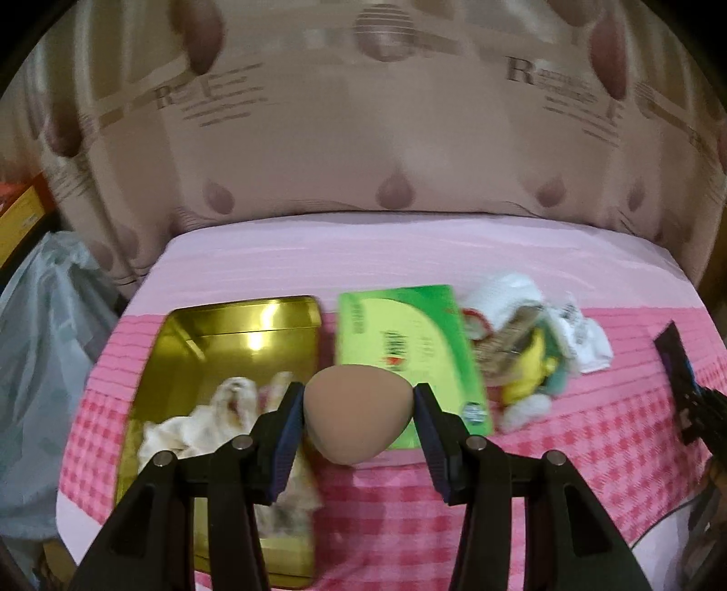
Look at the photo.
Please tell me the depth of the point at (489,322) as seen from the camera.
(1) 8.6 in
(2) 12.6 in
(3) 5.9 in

(1)

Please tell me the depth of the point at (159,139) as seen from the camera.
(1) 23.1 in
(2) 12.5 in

(2)

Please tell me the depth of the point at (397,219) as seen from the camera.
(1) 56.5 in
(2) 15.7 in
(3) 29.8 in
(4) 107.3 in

(2)

